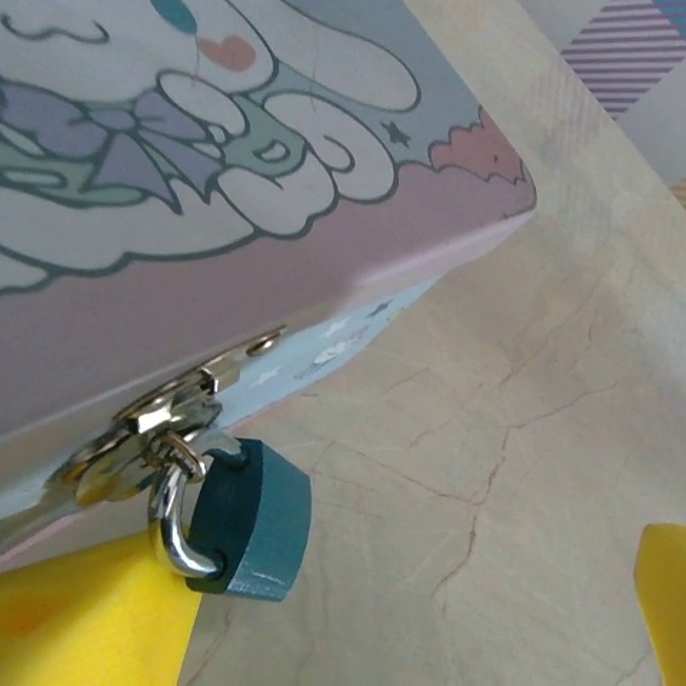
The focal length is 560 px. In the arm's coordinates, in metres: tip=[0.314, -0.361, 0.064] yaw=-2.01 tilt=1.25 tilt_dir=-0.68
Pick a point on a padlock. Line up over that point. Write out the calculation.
Padlock: at (252, 516)
Going straight down, the gripper lands at: (297, 616)
Gap right in the image ≈ -0.028 m
Gap up in the image ≈ 0.001 m
Image right, in the arm's axes = (cos(yaw), sin(yaw)) = (cos(-2.01), sin(-2.01)) = (-0.425, -0.905)
Image up, in the arm's axes = (-sin(yaw), cos(yaw)) = (0.905, -0.425)
Move = gap right × image right + gap up × image up = -0.028 × (-0.425, -0.905) + 0.001 × (0.905, -0.425) = (0.013, 0.025) m
Target = tip + move = (0.314, -0.361) + (0.013, 0.025) = (0.327, -0.336) m
Distance to move = √(0.013² + 0.025²) = 0.028 m
Lined up already (within 0.02 m)? 0.028 ≥ 0.02, so no
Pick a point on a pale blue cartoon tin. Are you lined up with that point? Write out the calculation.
Pale blue cartoon tin: at (179, 215)
Going straight down, the gripper lands at: (297, 616)
Gap right in the image ≈ -0.054 m
Gap up in the image ≈ 0.014 m
Image right, in the arm's axes = (cos(yaw), sin(yaw)) = (cos(-2.01), sin(-2.01)) = (-0.425, -0.905)
Image up, in the arm's axes = (-sin(yaw), cos(yaw)) = (0.905, -0.425)
Move = gap right × image right + gap up × image up = -0.054 × (-0.425, -0.905) + 0.014 × (0.905, -0.425) = (0.036, 0.043) m
Target = tip + move = (0.314, -0.361) + (0.036, 0.043) = (0.350, -0.318) m
Distance to move = √(0.036² + 0.043²) = 0.056 m
Lined up (within 0.02 m)? 0.056 ≥ 0.02, so no
